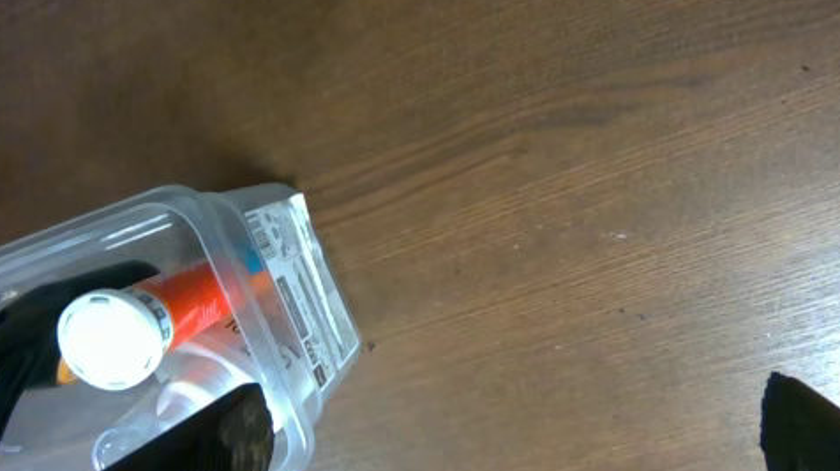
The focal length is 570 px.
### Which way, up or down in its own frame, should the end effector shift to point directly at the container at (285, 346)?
Down.

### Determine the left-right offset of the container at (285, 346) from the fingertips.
93 mm left.

